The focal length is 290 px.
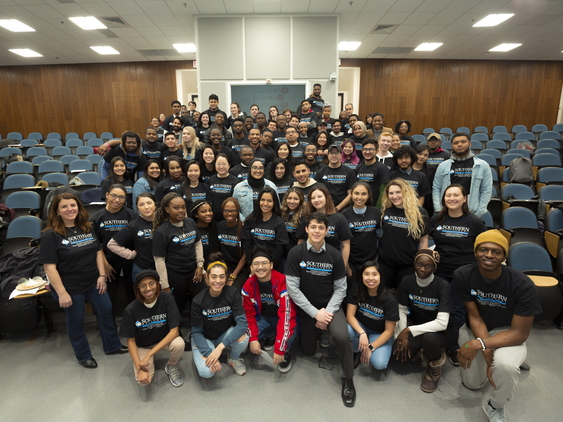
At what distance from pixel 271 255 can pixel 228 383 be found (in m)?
1.08

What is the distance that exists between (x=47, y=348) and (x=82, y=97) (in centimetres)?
1137

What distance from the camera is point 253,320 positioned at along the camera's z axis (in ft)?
8.42

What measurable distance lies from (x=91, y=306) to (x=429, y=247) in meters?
3.46

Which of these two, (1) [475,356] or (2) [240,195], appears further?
(2) [240,195]

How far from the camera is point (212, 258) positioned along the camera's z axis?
2692 mm

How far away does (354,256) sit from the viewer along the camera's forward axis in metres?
2.86

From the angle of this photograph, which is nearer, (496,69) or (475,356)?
(475,356)

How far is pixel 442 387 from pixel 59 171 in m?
7.62

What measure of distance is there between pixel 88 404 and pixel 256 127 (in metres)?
5.25

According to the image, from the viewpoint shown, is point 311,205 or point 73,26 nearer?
point 311,205

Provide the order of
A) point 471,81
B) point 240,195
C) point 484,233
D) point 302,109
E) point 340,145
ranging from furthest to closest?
point 471,81
point 302,109
point 340,145
point 240,195
point 484,233

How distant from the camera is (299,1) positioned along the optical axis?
6.29 meters

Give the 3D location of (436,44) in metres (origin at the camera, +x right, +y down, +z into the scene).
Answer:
(4.92, -5.30, 9.49)

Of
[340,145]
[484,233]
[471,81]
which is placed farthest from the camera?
[471,81]

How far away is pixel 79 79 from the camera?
1082 centimetres

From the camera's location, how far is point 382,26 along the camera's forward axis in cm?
790

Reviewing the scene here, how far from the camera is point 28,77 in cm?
1076

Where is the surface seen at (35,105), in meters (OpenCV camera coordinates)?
(-9.49, -4.08, 10.97)

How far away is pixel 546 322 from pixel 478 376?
1511 millimetres

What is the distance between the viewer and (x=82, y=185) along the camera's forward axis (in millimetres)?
5007

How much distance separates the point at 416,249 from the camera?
8.89 feet

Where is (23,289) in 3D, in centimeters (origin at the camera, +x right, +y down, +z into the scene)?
(-239, 73, 263)
